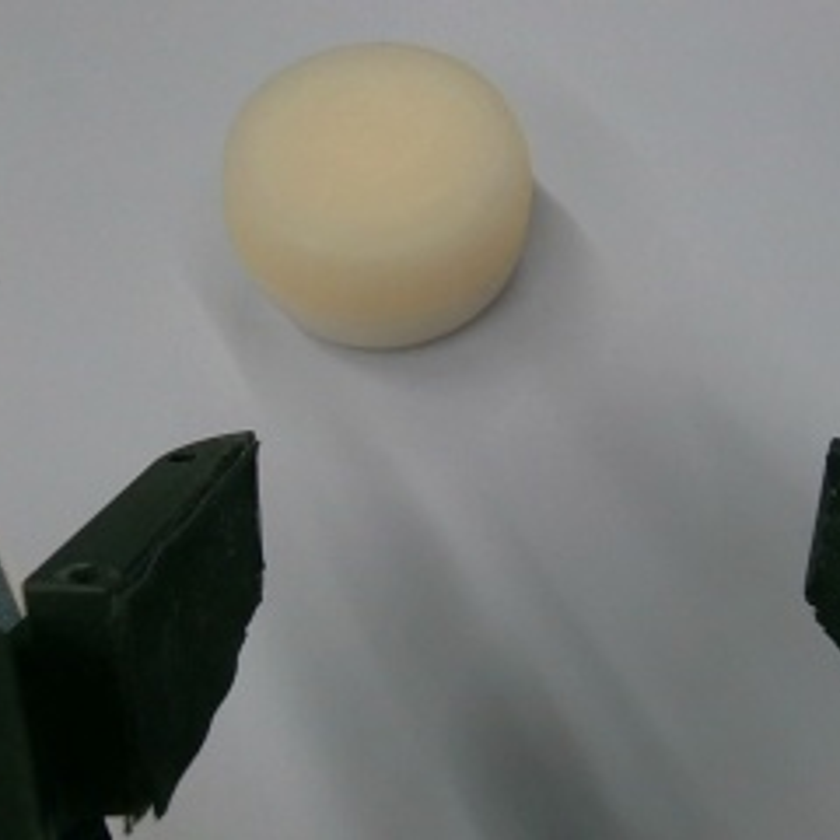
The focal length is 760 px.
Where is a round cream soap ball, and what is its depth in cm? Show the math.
Position in the image: (376, 148)
Edges: (225, 196), (530, 196)
Size in the image = 530 − 225 = 305 px
True size ≈ 6.2 cm
Depth = focal length × true size / size in the image = 760 × 6.2 / 305 = 15.4 cm
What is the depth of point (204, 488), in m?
0.081
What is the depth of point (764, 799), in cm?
13.1
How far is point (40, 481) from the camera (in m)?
0.162
